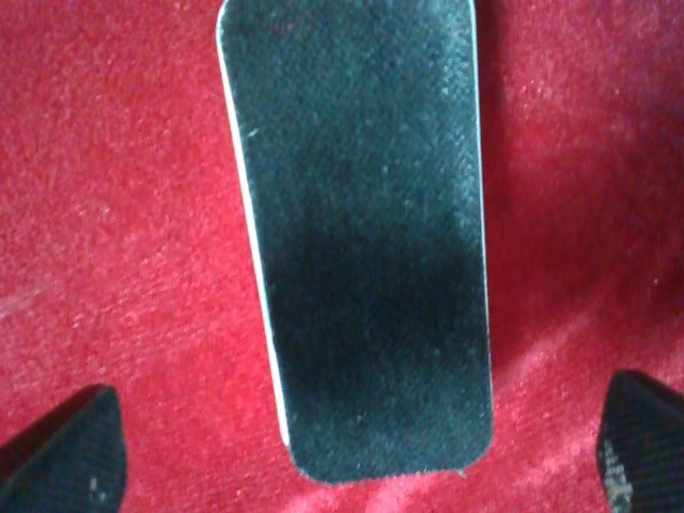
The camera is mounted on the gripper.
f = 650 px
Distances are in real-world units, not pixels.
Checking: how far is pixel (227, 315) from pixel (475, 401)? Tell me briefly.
Around 7.6 centimetres.
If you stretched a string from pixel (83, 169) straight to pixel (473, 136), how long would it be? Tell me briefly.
Around 10.7 centimetres.
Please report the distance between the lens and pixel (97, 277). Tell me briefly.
Roughly 19.2 centimetres.
